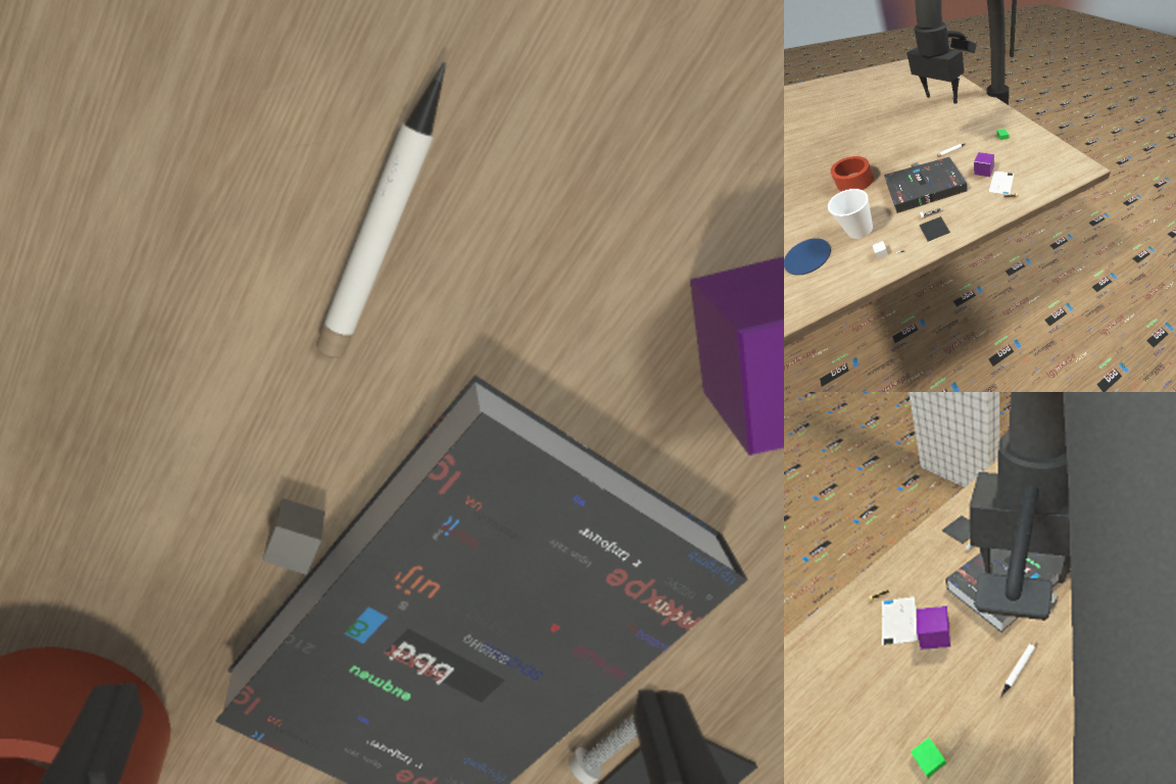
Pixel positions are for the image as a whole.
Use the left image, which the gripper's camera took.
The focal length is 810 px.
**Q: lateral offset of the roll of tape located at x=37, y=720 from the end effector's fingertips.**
left by 14.5cm

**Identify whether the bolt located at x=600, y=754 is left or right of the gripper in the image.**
right

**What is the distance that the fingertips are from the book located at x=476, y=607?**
about 19.1cm

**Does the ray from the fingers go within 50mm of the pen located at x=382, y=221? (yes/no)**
yes

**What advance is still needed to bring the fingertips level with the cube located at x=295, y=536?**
about 15.2cm

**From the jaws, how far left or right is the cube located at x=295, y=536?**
left by 3.9cm

